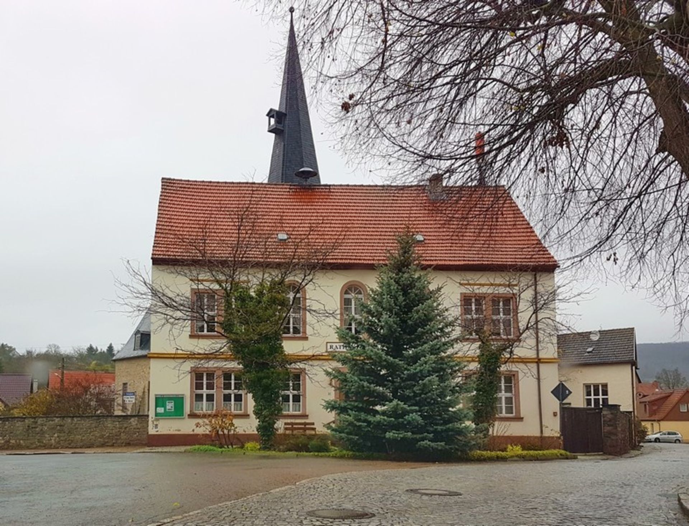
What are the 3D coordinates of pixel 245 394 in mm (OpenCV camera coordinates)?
(-3617, 4829, 29734)

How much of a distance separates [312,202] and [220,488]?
22.5 metres

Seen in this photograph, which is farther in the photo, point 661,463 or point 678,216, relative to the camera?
point 661,463

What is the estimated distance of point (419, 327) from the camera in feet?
72.4

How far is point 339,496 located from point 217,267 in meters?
14.8

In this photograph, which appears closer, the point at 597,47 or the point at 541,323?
the point at 597,47

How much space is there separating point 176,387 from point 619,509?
68.0 feet

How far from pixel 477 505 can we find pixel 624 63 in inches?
241

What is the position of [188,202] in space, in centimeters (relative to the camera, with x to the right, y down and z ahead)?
(-632, -246, 3291)

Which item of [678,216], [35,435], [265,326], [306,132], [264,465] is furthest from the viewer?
[306,132]

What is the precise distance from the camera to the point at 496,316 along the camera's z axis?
30.4 meters

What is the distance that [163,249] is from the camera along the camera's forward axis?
30078 millimetres

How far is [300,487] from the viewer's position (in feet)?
41.3

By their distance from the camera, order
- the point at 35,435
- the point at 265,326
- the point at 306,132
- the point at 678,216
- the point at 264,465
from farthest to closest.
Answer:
the point at 306,132
the point at 35,435
the point at 265,326
the point at 264,465
the point at 678,216

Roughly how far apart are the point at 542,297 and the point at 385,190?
2045 cm

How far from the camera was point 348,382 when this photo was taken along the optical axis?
2155cm

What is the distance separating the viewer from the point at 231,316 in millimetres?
23219

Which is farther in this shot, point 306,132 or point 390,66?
point 306,132

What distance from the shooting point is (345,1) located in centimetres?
805

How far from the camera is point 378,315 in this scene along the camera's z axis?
22172mm

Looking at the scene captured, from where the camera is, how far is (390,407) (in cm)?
2056

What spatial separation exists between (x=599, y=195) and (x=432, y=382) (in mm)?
12505

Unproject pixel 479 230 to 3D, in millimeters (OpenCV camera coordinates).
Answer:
(1595, -383, 9562)
